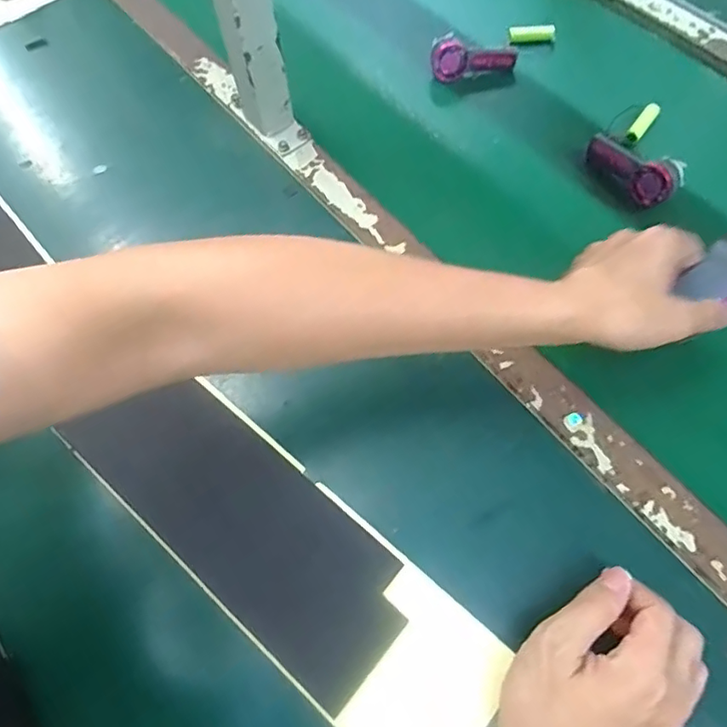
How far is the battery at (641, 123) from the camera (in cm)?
56.3
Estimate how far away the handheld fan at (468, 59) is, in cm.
60.2
